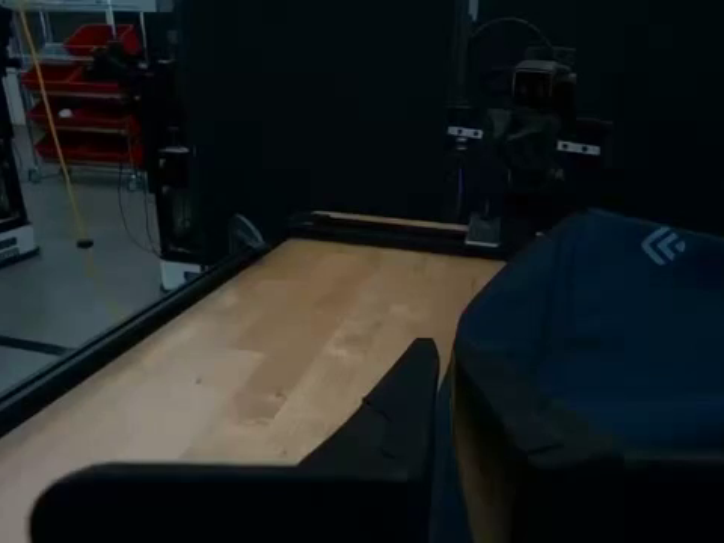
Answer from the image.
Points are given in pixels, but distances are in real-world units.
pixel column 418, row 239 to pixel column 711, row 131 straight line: 0.893 m
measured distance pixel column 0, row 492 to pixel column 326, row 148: 1.262 m
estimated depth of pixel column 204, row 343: 0.491 m
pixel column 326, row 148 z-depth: 1.464 m
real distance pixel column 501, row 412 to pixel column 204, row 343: 0.461 m
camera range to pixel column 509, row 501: 0.063 m
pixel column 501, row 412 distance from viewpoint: 0.068 m
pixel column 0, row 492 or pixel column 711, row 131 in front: pixel column 0, row 492
